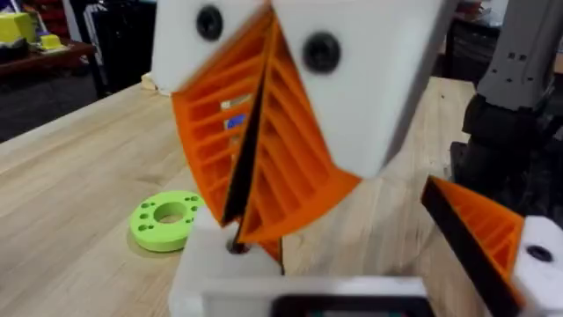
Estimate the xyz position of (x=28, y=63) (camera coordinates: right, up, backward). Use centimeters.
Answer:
(-95.5, 37.3, -122.0)

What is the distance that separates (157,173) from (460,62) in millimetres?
1390

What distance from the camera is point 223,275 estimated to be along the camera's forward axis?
118 millimetres

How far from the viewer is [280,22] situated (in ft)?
0.33

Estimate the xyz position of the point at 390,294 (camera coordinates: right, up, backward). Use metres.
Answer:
(0.031, -0.037, -0.089)

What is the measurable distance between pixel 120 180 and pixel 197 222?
35.9 centimetres

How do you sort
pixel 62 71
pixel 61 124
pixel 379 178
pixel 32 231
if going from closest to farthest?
pixel 32 231, pixel 379 178, pixel 61 124, pixel 62 71

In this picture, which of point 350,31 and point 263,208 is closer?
point 350,31

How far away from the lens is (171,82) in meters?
0.13

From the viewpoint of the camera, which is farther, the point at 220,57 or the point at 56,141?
the point at 56,141

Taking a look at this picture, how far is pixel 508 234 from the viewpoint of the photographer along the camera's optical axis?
0.15m

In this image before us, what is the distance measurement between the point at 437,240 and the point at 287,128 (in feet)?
1.11

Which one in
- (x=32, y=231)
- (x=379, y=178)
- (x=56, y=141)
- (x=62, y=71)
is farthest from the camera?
(x=62, y=71)

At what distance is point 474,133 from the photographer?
421mm

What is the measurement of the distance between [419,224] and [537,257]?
276 mm

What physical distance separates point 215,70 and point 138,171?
401 millimetres

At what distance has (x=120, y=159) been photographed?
0.50m

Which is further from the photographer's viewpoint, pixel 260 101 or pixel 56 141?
pixel 56 141

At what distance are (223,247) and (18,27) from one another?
1.69 meters

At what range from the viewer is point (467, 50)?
133.4 cm

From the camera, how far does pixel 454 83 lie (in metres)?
0.84

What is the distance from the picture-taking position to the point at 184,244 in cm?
35.1

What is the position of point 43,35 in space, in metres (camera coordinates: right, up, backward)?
(-1.048, 0.561, -1.424)
